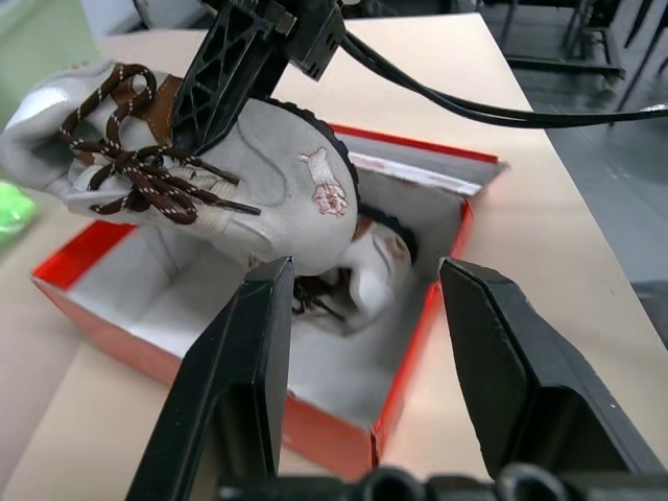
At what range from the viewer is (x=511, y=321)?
0.07m

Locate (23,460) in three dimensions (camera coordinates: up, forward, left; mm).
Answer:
(-116, 225, 171)

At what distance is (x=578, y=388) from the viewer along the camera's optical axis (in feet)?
0.20

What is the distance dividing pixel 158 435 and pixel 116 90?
172mm

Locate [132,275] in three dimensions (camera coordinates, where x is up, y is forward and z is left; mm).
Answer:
(-15, 278, 136)

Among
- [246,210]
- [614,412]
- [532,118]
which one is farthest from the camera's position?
[532,118]

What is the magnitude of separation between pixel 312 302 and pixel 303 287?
0.01m

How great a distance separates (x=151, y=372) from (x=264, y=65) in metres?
0.18

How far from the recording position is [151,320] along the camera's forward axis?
0.28 meters

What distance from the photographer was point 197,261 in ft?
1.05

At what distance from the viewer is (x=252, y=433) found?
64mm

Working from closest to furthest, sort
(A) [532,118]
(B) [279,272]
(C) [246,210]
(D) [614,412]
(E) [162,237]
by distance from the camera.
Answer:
1. (D) [614,412]
2. (B) [279,272]
3. (C) [246,210]
4. (A) [532,118]
5. (E) [162,237]

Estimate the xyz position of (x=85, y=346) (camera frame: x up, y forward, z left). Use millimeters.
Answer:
(-62, 272, 165)

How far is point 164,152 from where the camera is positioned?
17.3cm

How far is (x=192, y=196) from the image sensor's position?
170 mm

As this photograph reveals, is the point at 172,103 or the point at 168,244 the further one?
the point at 168,244

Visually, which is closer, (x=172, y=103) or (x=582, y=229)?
(x=172, y=103)

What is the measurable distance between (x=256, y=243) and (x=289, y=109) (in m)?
0.06

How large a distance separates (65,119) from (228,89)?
71 millimetres

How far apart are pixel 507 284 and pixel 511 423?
0.083 ft

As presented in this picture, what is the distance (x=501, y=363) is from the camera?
68 mm

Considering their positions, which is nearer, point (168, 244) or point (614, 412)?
point (614, 412)

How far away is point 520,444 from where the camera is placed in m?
0.07
